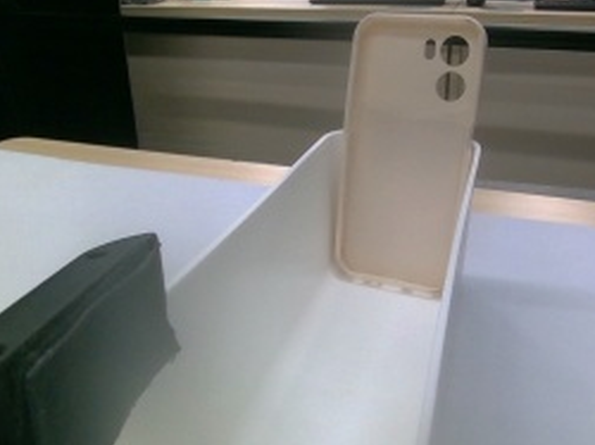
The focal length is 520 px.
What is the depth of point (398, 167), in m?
0.329
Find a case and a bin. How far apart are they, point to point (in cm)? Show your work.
Case: pixel (405, 155), depth ≈ 32.7 cm
Bin: pixel (270, 324), depth ≈ 25.8 cm
Gap across the image ≈ 11.7 cm
Depth gap = 32.7 − 25.8 = 6.9 cm
Total distance = √(gap across the image² + depth gap²) = √(11.7² + 6.9²) = 13.6 cm
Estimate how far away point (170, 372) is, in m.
0.182
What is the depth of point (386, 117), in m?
0.326
